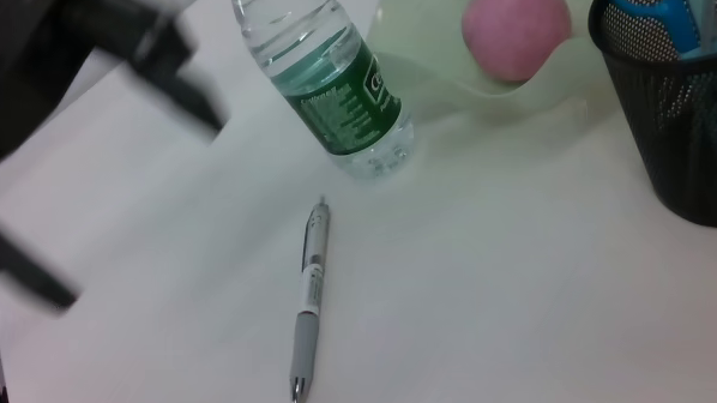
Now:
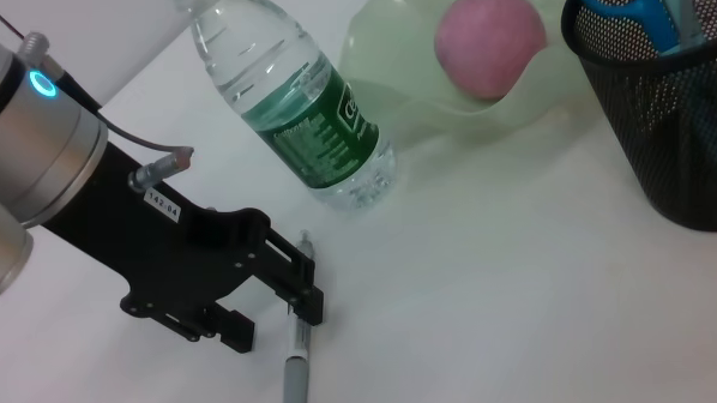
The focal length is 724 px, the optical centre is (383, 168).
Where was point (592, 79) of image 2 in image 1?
[613, 75]
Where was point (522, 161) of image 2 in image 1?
[537, 145]
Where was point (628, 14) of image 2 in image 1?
[653, 14]
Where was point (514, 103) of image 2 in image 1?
[535, 89]
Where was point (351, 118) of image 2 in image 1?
[376, 90]
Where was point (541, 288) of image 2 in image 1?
[545, 267]
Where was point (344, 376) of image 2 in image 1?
[352, 334]
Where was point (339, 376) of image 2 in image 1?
[347, 333]
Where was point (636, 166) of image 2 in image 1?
[646, 159]
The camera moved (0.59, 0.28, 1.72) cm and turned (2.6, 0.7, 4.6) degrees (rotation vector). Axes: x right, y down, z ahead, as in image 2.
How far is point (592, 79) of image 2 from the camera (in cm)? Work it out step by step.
Match in image 1: (613, 75)
Lens distortion: small
Corrected for the turn = (613, 75) rotated by (-2.6, -0.7, -4.6) degrees = (595, 91)
Disparity in y = 91 - 79 = 12 px
Pixels from centre = 91 - 168 = -77 px
Depth = (focal length * move down - pixels from centre * move ahead) / disparity = (724 * 0.28 - (-77) * 1.72) / 12 = (202.72 - (-132.44)) / 12 = 335.16 / 12 = 27.9 cm
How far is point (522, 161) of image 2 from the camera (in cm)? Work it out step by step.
Match in image 1: (537, 145)
Lens distortion: small
Corrected for the turn = (537, 145) rotated by (-2.6, -0.7, -4.6) degrees = (527, 166)
Disparity in x = 527 - 522 = 5 px, too small to triangulate
Estimated depth: about 40.3 cm
